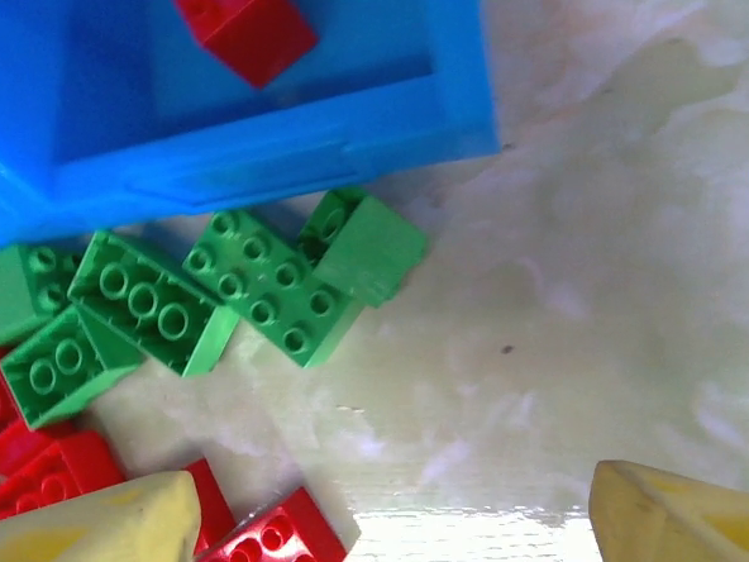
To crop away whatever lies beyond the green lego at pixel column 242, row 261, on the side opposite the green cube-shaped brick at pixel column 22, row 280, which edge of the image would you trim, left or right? Right
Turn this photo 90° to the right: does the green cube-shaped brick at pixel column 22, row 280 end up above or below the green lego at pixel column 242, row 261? Above
